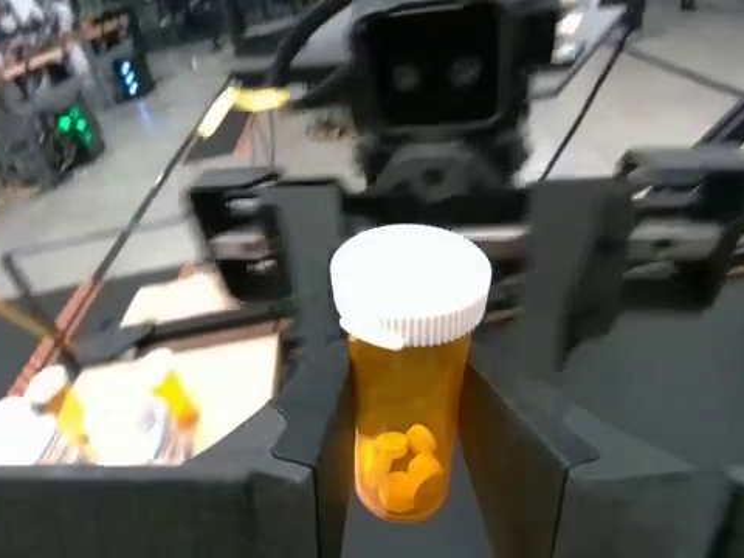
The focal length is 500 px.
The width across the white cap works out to 2.5 cm.
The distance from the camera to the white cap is 7.8 cm.
